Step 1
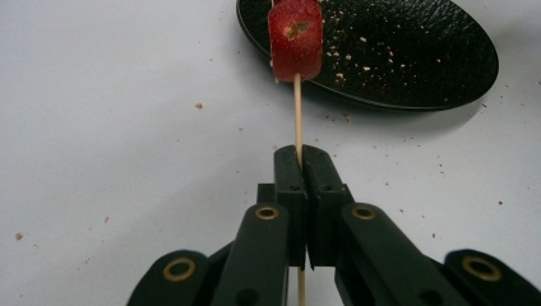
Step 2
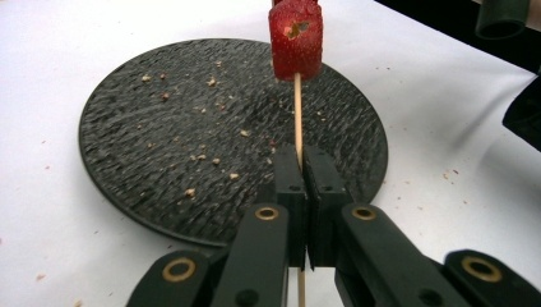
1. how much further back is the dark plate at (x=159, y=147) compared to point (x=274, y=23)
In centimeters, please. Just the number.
7.7
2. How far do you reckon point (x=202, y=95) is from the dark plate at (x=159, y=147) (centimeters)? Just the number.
6.5
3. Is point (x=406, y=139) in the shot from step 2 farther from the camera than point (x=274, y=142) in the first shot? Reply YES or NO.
YES.
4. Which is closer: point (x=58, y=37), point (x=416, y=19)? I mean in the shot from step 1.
point (x=58, y=37)
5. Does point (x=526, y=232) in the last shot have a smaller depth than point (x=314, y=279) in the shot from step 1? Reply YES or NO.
NO.
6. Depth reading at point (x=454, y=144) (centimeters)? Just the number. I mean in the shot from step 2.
24.7
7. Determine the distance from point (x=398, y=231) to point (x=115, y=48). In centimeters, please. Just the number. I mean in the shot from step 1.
21.9
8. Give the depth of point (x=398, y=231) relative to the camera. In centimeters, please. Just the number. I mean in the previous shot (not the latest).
6.4
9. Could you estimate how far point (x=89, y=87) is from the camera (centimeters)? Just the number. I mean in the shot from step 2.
22.3
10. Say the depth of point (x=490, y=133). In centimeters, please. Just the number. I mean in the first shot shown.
19.3
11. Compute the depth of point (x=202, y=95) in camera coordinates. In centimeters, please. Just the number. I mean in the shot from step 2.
22.3
